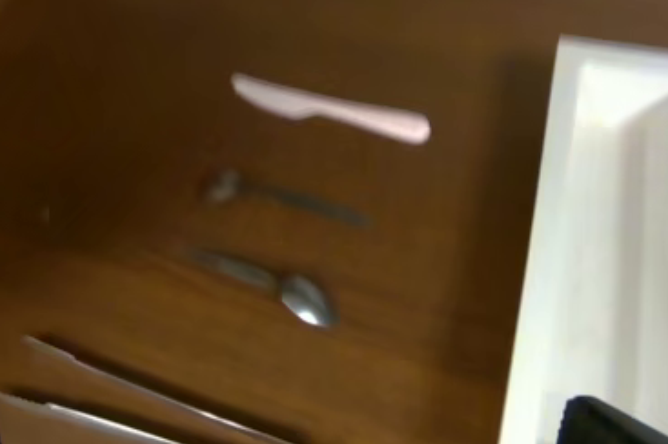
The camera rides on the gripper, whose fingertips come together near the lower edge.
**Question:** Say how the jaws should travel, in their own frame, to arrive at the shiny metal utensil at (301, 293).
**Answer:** right 12 mm; down 148 mm; forward 270 mm

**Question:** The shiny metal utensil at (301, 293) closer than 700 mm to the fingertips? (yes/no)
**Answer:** yes

